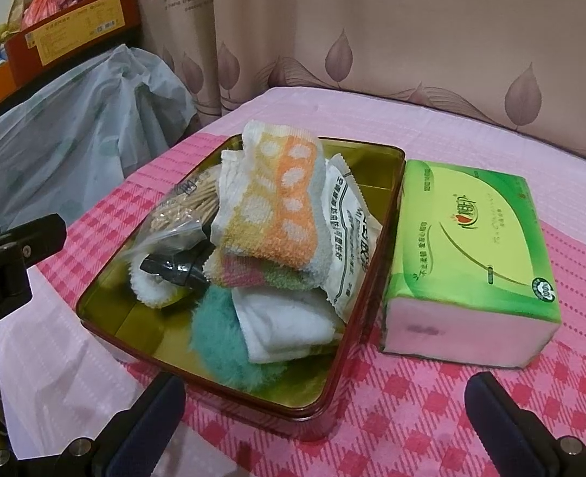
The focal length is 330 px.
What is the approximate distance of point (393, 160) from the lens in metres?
0.27

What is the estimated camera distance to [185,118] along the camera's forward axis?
83.3cm

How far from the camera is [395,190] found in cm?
23.2

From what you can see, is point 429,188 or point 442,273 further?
point 429,188

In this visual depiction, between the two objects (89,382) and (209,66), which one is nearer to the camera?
(89,382)

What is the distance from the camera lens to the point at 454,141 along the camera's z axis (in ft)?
1.24

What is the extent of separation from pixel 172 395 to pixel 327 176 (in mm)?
162

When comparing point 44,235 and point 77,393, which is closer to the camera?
point 44,235

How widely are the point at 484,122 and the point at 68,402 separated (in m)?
0.58

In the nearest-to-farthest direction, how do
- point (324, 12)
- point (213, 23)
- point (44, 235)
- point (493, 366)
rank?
point (44, 235), point (493, 366), point (324, 12), point (213, 23)

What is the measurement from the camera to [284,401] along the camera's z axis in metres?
0.17

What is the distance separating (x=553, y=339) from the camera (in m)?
0.17

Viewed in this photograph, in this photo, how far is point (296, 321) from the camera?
0.16 m

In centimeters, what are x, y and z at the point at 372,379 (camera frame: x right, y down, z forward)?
(4.5, 8.1, 17.7)

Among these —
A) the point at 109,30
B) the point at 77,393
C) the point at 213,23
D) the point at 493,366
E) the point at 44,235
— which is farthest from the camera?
the point at 109,30

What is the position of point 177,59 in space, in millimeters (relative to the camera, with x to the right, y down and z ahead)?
(-292, -447, 712)

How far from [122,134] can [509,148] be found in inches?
30.51

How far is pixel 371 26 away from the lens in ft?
1.43

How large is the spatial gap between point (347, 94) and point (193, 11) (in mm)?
334

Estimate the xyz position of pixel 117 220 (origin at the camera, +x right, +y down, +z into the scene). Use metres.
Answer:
(-0.196, -0.025, 0.338)

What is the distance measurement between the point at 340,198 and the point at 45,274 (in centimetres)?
32.4

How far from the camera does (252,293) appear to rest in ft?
0.58

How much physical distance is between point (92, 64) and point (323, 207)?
772mm
